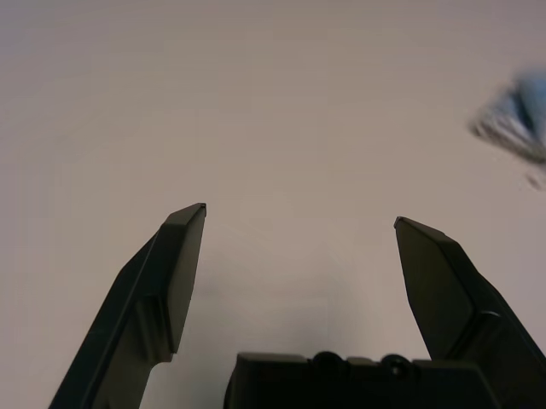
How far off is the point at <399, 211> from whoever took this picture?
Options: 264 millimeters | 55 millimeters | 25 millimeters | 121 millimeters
264 millimeters
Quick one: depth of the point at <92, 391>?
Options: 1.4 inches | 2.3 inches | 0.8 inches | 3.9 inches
2.3 inches
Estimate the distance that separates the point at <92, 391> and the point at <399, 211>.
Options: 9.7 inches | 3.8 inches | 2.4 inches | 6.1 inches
9.7 inches
